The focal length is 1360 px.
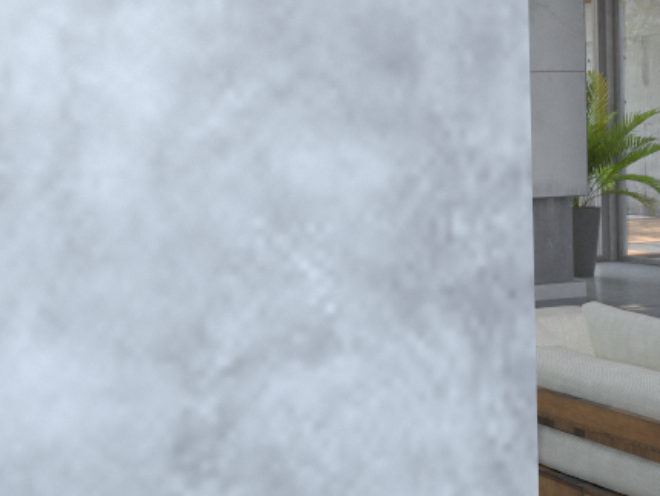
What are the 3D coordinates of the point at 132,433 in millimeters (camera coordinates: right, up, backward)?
(-86, -81, -592)

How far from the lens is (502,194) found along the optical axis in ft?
2.18

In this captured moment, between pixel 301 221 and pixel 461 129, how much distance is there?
0.09m

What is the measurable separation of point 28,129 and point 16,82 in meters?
0.02

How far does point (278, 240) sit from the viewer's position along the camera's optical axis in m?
0.62

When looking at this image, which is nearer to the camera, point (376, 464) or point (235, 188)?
point (235, 188)

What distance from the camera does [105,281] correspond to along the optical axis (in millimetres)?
582

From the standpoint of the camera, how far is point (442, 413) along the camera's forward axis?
66 cm

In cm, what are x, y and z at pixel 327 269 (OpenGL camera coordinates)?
(0, -1, -63)

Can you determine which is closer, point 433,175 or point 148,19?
point 148,19

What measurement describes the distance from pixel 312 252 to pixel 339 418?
8 cm

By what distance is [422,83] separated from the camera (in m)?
0.64

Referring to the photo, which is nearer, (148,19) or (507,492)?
(148,19)

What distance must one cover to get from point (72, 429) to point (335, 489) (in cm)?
13

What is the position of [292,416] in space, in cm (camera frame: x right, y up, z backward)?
(-2, -8, -63)

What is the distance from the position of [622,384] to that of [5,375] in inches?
160

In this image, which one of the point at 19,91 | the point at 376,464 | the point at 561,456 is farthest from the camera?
the point at 561,456

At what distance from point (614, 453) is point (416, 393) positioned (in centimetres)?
398

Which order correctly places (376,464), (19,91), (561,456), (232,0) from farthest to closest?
(561,456) → (376,464) → (232,0) → (19,91)

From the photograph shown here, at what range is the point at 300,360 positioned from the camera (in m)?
0.62

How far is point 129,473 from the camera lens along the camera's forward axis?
1.94 ft

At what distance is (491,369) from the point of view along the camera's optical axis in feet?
2.20

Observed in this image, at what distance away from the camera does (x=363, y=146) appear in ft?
2.07
